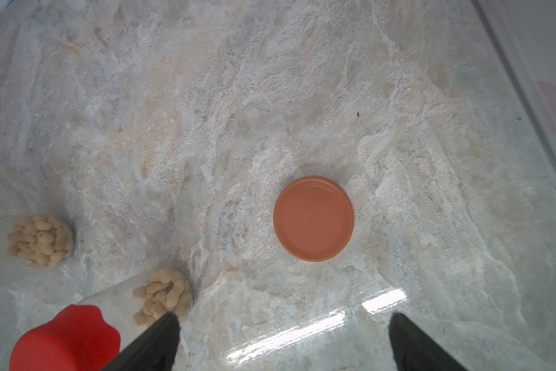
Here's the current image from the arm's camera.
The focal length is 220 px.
Q1. If the jar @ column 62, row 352 were knocked straight sideways toward the farther of the photo's left and right edges, which edge would it head for, right or left?
A1. right

Q2. Which side should I shove the jar from, left or right, so it slides out of the frame across the closer side edge?
A2. right

